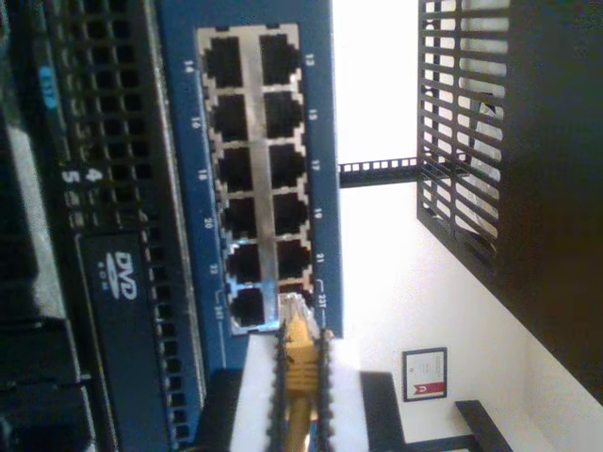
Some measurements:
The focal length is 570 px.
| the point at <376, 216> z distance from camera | 2.535 meters |
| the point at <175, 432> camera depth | 0.170 meters |
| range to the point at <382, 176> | 0.883 meters |
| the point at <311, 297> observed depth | 0.175 meters |
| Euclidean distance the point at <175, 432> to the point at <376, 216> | 2.391 meters |
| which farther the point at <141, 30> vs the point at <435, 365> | the point at <435, 365> |
